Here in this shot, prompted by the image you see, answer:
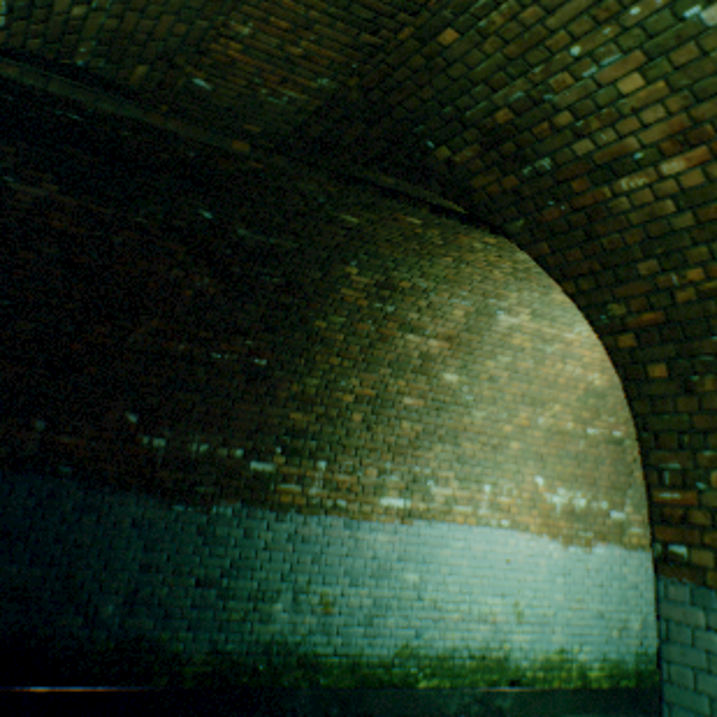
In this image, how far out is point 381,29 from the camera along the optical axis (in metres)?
3.73

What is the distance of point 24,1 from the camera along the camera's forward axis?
10.6 feet

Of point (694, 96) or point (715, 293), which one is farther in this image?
point (715, 293)

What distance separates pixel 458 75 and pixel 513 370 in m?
5.39

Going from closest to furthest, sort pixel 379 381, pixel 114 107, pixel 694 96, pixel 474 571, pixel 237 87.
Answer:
1. pixel 694 96
2. pixel 237 87
3. pixel 114 107
4. pixel 379 381
5. pixel 474 571

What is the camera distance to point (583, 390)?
30.8 feet

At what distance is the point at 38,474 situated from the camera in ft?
22.9

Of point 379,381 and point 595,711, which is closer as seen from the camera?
point 379,381

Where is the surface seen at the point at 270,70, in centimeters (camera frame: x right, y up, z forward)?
(-53, 175, 429)

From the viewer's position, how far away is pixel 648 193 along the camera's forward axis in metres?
3.71

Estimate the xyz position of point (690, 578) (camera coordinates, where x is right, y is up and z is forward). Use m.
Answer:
(1.67, -1.07, 3.91)

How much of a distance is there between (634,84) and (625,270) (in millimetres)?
1099

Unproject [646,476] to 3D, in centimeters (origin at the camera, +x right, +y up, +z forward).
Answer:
(158, -62, 419)

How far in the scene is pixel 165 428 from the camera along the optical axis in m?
7.47

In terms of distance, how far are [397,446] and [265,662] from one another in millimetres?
2463

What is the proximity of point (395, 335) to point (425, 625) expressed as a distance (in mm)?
3173

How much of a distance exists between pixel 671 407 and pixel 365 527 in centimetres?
491

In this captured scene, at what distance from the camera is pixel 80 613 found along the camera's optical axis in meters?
7.09

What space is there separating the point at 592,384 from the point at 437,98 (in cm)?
605

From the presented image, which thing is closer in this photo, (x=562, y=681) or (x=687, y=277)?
(x=687, y=277)

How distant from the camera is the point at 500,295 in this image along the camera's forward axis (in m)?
7.90

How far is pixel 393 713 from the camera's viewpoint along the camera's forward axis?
8295mm

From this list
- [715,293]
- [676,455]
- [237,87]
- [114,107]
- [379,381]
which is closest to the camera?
[715,293]
